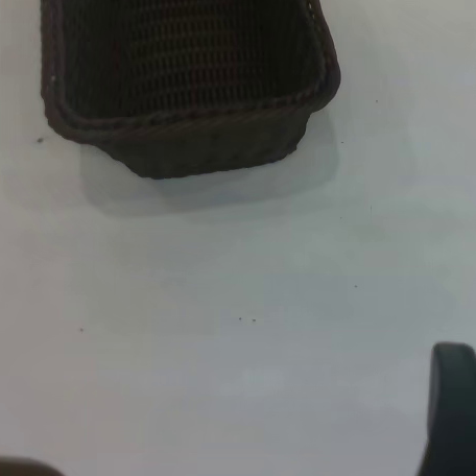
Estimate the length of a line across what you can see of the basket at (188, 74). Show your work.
Actual size ≈ 19.7 cm
Edges: (42, 76), (339, 76)
Size in the image = 339 - 42 = 297 px
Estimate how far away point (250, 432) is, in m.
0.415
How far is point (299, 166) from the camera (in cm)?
52.7
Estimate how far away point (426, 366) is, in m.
0.445
